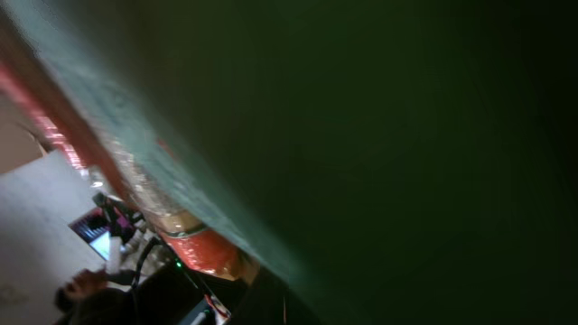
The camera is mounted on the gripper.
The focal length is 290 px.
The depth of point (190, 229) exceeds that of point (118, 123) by 0.04 meters.
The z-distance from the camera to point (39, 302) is 2.81 meters.
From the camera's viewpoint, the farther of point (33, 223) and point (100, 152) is point (33, 223).
